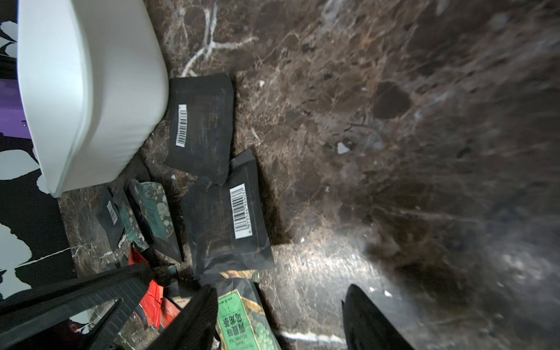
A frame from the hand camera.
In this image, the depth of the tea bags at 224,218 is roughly 158 mm.
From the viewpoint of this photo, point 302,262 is 135 mm away.
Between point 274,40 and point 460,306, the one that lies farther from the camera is point 274,40.
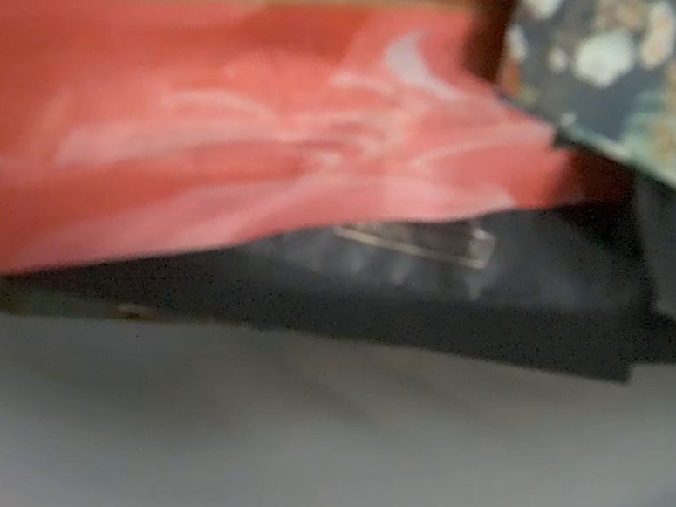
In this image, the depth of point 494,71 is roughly 54 mm.
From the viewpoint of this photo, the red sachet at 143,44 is 41 mm away.
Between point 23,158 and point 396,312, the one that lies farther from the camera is point 396,312.
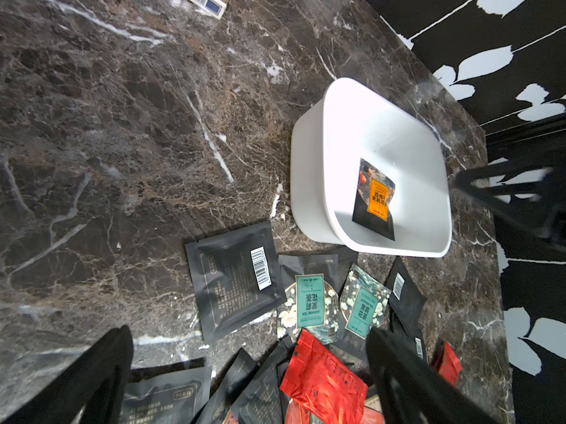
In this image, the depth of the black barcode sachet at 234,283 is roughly 207 mm.
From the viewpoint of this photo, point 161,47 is 194 mm away.
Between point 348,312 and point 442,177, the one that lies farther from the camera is point 442,177.
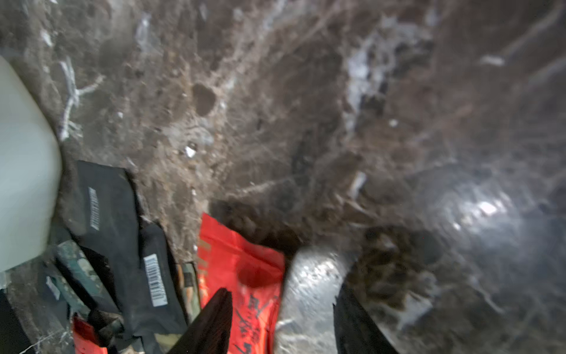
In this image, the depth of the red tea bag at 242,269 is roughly 104 mm.
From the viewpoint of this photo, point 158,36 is 111 mm away.
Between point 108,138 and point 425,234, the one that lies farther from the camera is point 108,138.
